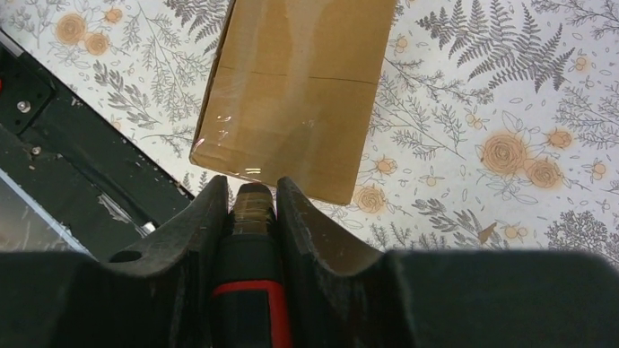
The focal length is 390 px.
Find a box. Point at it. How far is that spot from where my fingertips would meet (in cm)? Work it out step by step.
Where the fingertips would meet: pixel (252, 185), depth ~ 14.9 cm
Box: pixel (283, 119), depth ~ 26.1 cm
Ahead = object depth - fingertip depth = 26.1 - 14.9 = 11.2 cm
Right of the fingertips ~ 2.0 cm
Down from the fingertips ~ -3.0 cm
Straight-line distance = sqrt(ahead**2 + right**2 + down**2) = sqrt(11.2**2 + 2.0**2 + (-3.0)**2) = 11.8 cm
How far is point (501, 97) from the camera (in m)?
0.399
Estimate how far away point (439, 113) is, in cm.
40.4
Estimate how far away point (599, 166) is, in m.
0.380
